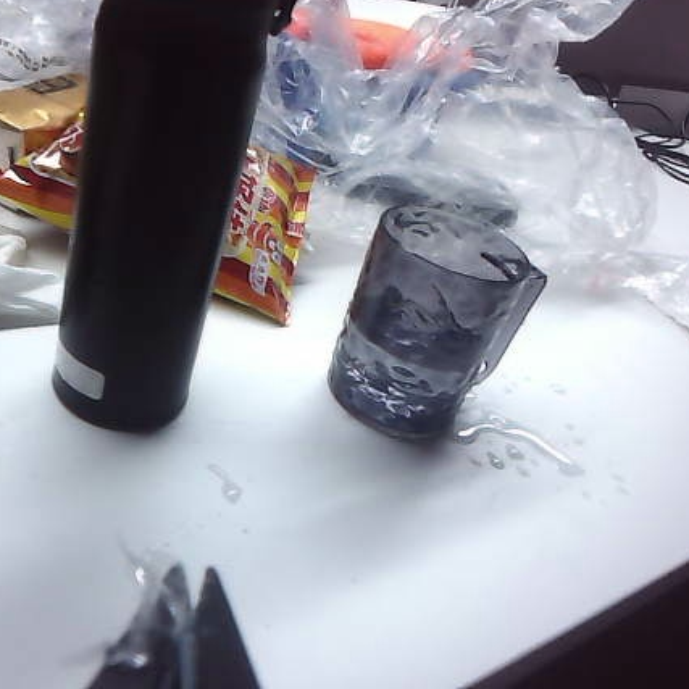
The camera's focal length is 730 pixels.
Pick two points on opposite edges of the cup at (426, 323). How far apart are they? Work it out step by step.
True size: about 12.1 cm
Edges: (374, 427), (477, 222)
Size in the image = sqrt((477 - 374)^2 + (427 - 222)^2) = 229 px
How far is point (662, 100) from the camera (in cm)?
126.8
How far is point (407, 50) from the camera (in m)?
0.531
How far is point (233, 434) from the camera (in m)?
0.346
